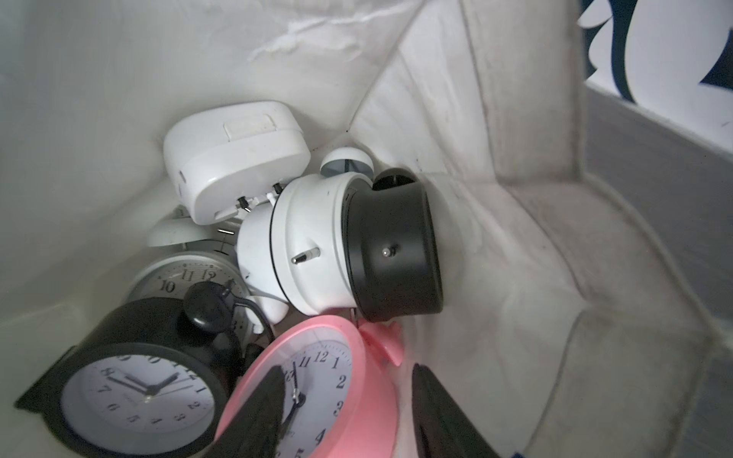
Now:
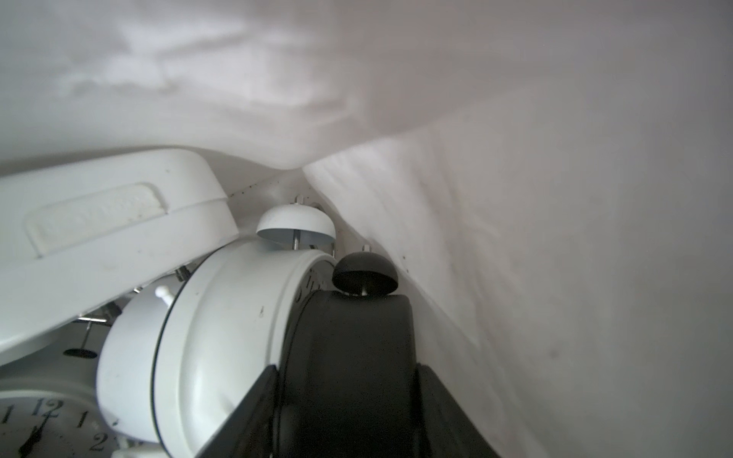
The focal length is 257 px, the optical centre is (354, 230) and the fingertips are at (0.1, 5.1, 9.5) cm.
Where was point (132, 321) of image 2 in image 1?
[252, 220]
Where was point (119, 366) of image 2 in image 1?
[248, 241]
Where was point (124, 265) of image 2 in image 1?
[259, 151]
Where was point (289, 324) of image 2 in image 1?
[345, 201]
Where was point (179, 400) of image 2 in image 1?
[285, 243]
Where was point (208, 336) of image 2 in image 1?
[298, 213]
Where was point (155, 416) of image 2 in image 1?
[272, 255]
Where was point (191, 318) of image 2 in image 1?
[288, 203]
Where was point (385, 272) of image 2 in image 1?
[406, 175]
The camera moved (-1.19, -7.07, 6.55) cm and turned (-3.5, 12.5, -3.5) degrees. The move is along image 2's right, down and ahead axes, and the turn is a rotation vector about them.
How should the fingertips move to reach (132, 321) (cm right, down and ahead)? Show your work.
Same point in image 1: (252, 220)
Lens distortion: small
With the camera's turn undone = (252, 220) rotated by (3.5, -12.5, 3.5) degrees = (180, 193)
Parallax in y = 193 - 321 = -128 px
Pixels from centre = 193 - 230 = -37 px
Depth = (focal length * move down - pixels from centre * move ahead) / parallax = (257 * (-7.07) - (-37) * 6.55) / (-128) = (-1816.99 - (-242.35)) / (-128) = -1574.64 / (-128) = 12.3 cm
Right of the camera ≈ -10.7 cm
Down from the camera ≈ 4.1 cm
Offset = (right, down, depth) - fingertips = (-10.7, 4.1, 12.3) - (0.1, 5.1, 9.5) = (-10.8, -1.0, 2.8) cm
Between the fingers? no
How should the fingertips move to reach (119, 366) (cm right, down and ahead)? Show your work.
Same point in image 1: (248, 241)
Lens distortion: small
With the camera's turn undone = (248, 241) rotated by (3.5, -12.5, 3.5) degrees = (175, 216)
Parallax in y = 216 - 366 = -150 px
Pixels from centre = 216 - 230 = -14 px
Depth = (focal length * move down - pixels from centre * move ahead) / parallax = (257 * (-7.07) - (-14) * 6.55) / (-150) = (-1816.99 - (-91.7)) / (-150) = -1725.29 / (-150) = 11.5 cm
Right of the camera ≈ -10.6 cm
Down from the camera ≈ 5.7 cm
Offset = (right, down, depth) - fingertips = (-10.6, 5.7, 11.5) - (0.1, 5.1, 9.5) = (-10.7, 0.6, 2.0) cm
Between the fingers? no
